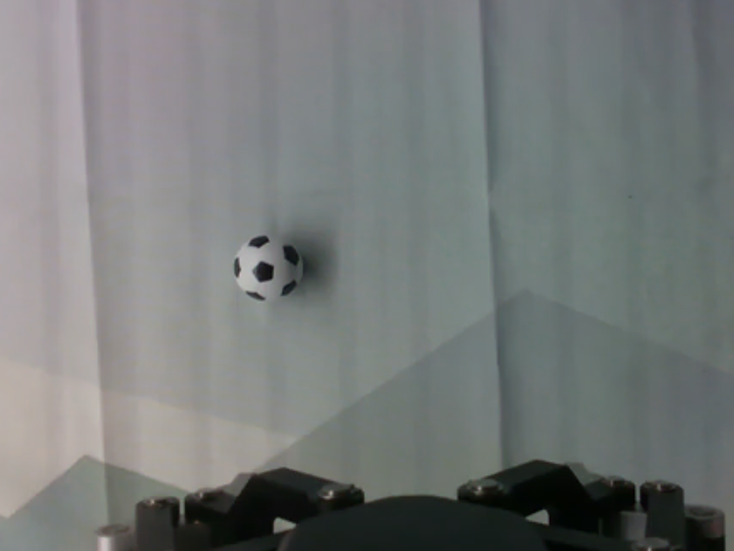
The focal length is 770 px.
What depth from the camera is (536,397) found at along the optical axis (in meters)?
0.421

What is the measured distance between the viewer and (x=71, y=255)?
0.433 m

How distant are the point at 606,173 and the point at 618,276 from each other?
5.7cm

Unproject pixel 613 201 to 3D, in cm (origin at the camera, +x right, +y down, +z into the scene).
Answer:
(13.6, -4.1, 41.7)

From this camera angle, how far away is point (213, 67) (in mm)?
427

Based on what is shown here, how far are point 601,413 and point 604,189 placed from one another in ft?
0.405

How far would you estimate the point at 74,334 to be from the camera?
434 millimetres

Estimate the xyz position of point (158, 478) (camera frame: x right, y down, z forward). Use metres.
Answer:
(-0.112, 0.110, 0.433)

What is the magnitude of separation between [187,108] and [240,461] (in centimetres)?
19.4

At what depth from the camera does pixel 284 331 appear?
1.404 feet

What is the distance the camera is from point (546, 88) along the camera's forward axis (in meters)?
0.418

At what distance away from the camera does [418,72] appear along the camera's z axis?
421 mm

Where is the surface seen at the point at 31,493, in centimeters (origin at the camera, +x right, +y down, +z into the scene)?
(-18.0, 11.7, 43.6)

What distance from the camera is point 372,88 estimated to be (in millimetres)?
423

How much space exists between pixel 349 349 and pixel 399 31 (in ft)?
0.580

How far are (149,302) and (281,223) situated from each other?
0.272 feet

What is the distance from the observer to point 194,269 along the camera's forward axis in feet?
1.410

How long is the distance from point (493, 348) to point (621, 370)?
7.2 centimetres
